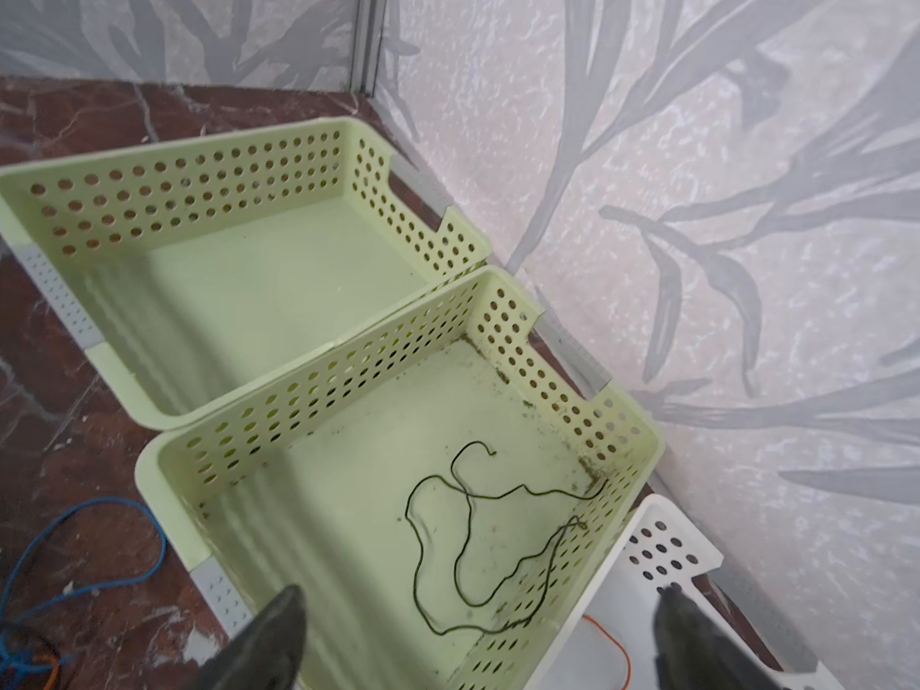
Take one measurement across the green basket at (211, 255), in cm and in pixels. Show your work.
Real span ≈ 30.0 cm
Edge pixels: (58, 315), (381, 136)
Span in the image = √((381 - 58)² + (315 - 136)²) = 369 px
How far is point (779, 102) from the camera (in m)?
0.289
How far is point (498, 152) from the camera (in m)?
0.496
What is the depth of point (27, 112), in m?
0.389
